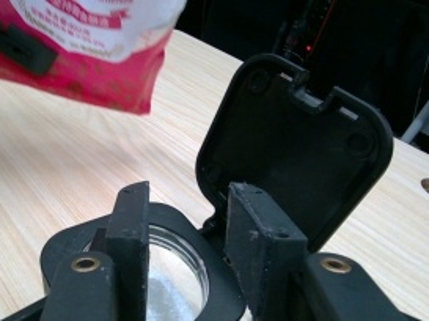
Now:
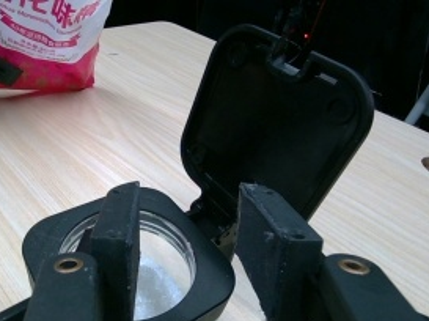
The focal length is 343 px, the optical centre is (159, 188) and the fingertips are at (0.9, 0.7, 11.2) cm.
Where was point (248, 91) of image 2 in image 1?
[268, 117]
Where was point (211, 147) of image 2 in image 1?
[226, 167]
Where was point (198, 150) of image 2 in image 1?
[213, 169]
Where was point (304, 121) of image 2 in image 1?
[323, 152]
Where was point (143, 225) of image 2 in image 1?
[157, 240]
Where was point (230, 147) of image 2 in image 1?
[246, 169]
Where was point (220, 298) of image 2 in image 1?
[232, 319]
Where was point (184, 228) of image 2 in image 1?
[197, 246]
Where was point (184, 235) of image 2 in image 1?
[197, 252]
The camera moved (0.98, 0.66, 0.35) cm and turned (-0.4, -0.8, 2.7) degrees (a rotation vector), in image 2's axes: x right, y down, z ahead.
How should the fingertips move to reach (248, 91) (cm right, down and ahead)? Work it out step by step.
Same point in image 1: (268, 117)
Lens distortion: small
With the camera's turn undone = (268, 117) rotated by (0.4, 0.8, -2.7) degrees = (270, 109)
Disparity in x = 270 - 248 = 22 px
Pixels from centre = 270 - 159 = 111 px
Depth = (focal length * move right - pixels from centre * move ahead) / disparity = (343 * 0.98 - 111 * 0.35) / 22 = (336.14 - 38.85) / 22 = 297.29 / 22 = 13.5 cm
Right of the camera = (x - centre x) * depth / focal length = (248 - 159) * 13.5 / 343 = 3.5 cm
Down from the camera = (y - centre y) * depth / focal length = (91 - 188) * 13.5 / 343 = -3.8 cm
Offset = (right, down, depth) - fingertips = (3.5, -3.8, 13.5) - (0.9, 0.7, 11.2) = (2.6, -4.5, 2.3) cm
Between the fingers? no
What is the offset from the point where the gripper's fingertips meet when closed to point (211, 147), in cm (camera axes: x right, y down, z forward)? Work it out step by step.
Same point in image 1: (226, 167)
Lens distortion: small
With the camera's turn undone = (226, 167) rotated by (0.4, 0.8, -2.7) degrees = (230, 161)
Disparity in x = 230 - 211 = 19 px
Pixels from centre = 230 - 159 = 71 px
Depth = (focal length * move right - pixels from centre * move ahead) / disparity = (343 * 0.98 - 71 * 0.35) / 19 = (336.14 - 24.85) / 19 = 311.29 / 19 = 16.4 cm
Right of the camera = (x - centre x) * depth / focal length = (211 - 159) * 16.4 / 343 = 2.5 cm
Down from the camera = (y - centre y) * depth / focal length = (147 - 188) * 16.4 / 343 = -2.0 cm
Offset = (right, down, depth) - fingertips = (2.5, -2.0, 16.4) - (0.9, 0.7, 11.2) = (1.6, -2.7, 5.2) cm
Between the fingers? no
